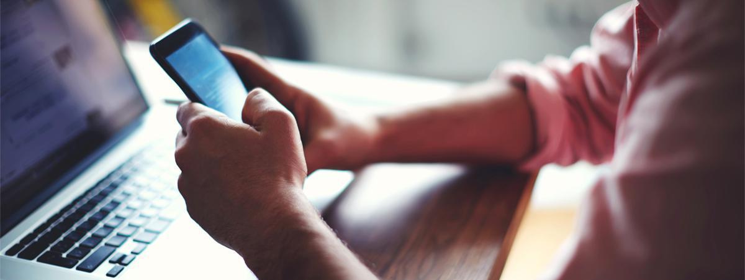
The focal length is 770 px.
Question: What's the camera depth reading for the smartphone?
1. 59.7 centimeters 2. 31.5 centimeters 3. 113.0 centimeters
Answer: 1

